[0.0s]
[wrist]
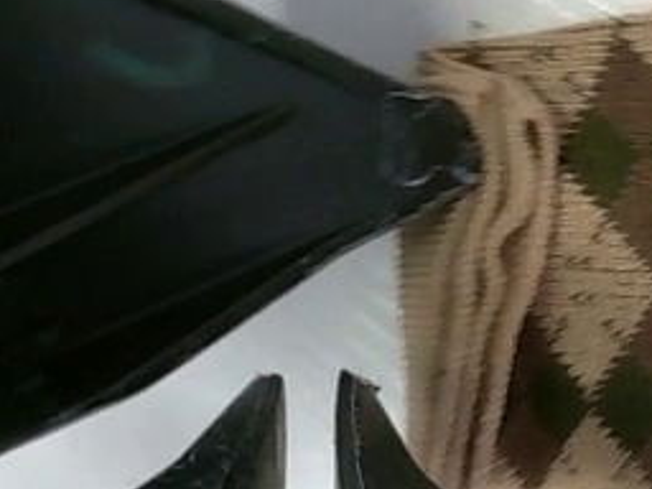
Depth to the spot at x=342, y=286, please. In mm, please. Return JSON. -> {"estimate_mm": 199}
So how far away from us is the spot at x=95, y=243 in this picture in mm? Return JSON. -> {"estimate_mm": 133}
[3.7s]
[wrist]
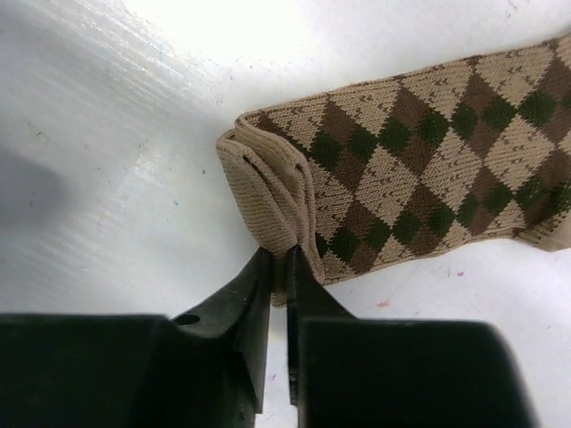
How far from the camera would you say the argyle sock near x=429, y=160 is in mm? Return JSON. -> {"estimate_mm": 139}
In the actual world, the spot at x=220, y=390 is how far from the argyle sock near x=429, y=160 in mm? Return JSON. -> {"estimate_mm": 117}
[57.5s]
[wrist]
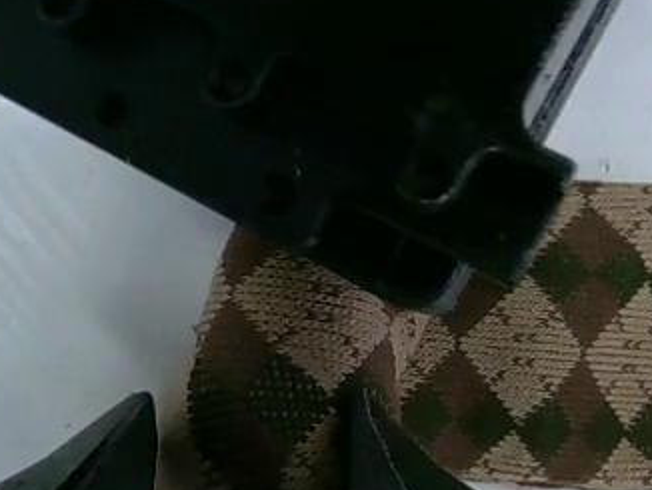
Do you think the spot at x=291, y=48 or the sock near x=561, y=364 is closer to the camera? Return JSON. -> {"estimate": "spot at x=291, y=48"}
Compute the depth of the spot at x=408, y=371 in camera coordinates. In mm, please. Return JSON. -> {"estimate_mm": 183}
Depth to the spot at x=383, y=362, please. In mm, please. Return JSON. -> {"estimate_mm": 157}
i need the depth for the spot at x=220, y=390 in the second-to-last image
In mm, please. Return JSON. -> {"estimate_mm": 56}
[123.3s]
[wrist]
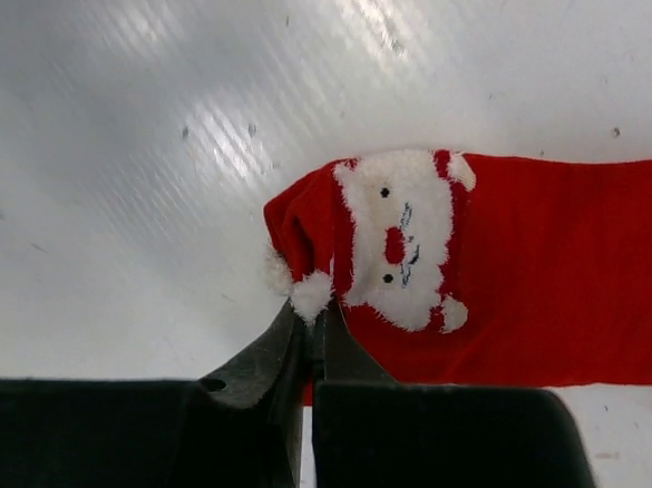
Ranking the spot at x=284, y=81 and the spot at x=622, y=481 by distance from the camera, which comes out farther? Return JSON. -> {"estimate": "spot at x=622, y=481"}
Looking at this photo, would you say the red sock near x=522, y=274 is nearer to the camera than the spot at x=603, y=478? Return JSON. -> {"estimate": true}
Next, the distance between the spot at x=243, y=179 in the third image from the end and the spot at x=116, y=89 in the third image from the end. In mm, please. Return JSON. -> {"estimate_mm": 54}
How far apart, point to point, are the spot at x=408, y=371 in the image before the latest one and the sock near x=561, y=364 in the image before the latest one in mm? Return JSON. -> {"estimate_mm": 39}
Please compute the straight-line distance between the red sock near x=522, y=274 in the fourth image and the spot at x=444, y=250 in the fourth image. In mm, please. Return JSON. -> {"estimate_mm": 28}
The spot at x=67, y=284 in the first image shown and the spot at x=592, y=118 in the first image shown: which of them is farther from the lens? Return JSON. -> {"estimate": "spot at x=592, y=118 in the first image shown"}
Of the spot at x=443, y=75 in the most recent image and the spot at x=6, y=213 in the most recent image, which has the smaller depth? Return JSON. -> {"estimate": "spot at x=443, y=75 in the most recent image"}
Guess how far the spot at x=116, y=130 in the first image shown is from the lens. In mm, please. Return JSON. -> {"estimate_mm": 132}
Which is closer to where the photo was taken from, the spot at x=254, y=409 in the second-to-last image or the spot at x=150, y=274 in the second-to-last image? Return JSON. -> {"estimate": "spot at x=254, y=409 in the second-to-last image"}
